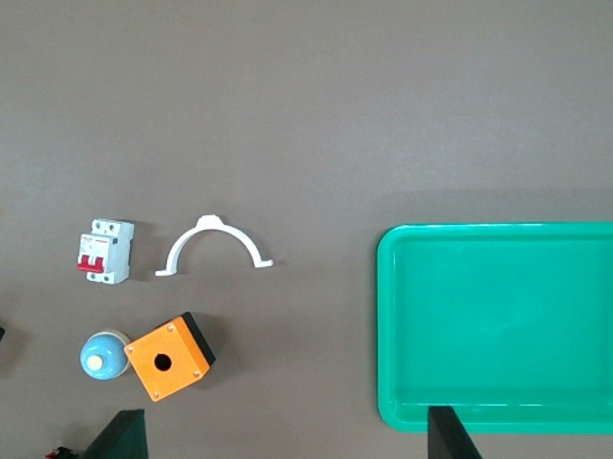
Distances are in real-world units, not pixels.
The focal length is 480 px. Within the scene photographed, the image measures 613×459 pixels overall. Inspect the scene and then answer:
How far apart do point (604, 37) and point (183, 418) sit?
729 mm

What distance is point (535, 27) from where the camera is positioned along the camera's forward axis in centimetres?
58.1

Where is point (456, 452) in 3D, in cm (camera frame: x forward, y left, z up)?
(11.7, -3.8, -5.6)

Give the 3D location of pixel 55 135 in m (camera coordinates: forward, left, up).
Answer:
(0.643, 0.333, 0.124)

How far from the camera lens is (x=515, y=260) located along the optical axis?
1.968 ft

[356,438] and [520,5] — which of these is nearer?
[520,5]

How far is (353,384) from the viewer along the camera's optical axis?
2.058 feet

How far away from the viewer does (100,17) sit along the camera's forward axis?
62.8 cm

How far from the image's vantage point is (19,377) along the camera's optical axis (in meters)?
0.668

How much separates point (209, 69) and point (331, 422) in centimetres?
48.9

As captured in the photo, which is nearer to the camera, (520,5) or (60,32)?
(520,5)

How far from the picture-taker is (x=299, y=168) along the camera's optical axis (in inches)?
24.31

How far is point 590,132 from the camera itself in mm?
583

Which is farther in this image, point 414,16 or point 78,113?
point 78,113

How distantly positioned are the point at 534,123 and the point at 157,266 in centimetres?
51.6

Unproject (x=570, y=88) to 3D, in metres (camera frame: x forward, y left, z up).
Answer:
(0.582, -0.325, 0.174)

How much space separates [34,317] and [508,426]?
645 millimetres

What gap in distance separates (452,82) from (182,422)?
1.876 ft

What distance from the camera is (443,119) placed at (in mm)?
598

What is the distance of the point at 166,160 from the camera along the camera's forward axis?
2.072 feet

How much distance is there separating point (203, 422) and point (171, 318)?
150mm
